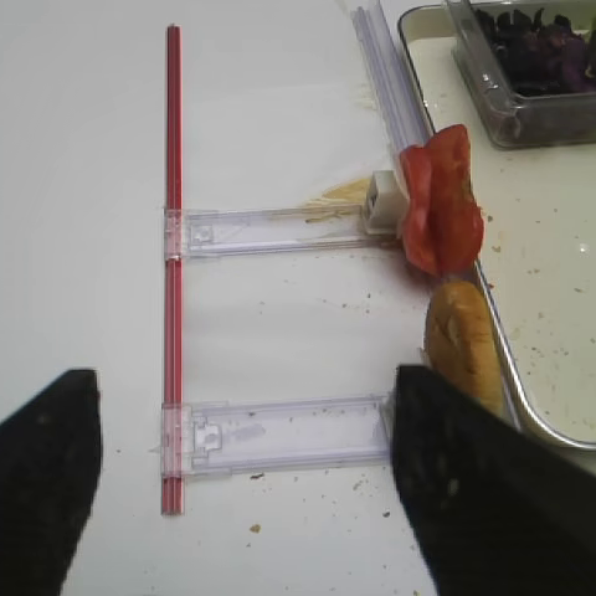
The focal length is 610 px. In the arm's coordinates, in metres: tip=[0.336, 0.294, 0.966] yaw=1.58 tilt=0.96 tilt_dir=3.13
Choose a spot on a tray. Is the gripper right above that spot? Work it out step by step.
Tray: at (560, 251)
Spot straight below the gripper: (235, 568)
Offset right in the image ≈ 0.210 m
Offset up in the image ≈ 0.180 m
Image right, in the arm's axes = (cos(yaw), sin(yaw)) = (cos(1.58), sin(1.58)) = (-0.009, 1.000)
Image up, in the arm's axes = (-sin(yaw), cos(yaw)) = (-1.000, -0.009)
Move = offset right × image right + offset up × image up = 0.210 × (-0.009, 1.000) + 0.180 × (-1.000, -0.009) = (-0.182, 0.208) m
New position = tip + move = (0.336, 0.294) + (-0.182, 0.208) = (0.154, 0.502) m
Length of the move = √((-0.182)² + 0.208²) = 0.276 m
Lined up (within 0.02 m)? 0.276 ≥ 0.02, so no
